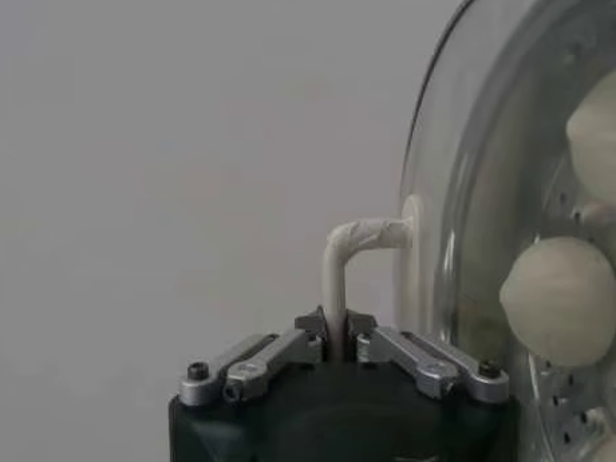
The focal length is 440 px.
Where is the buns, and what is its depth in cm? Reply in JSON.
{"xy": [560, 300], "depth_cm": 23.9}
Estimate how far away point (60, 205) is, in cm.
50.5
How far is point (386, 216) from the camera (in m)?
0.529
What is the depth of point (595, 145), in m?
0.226
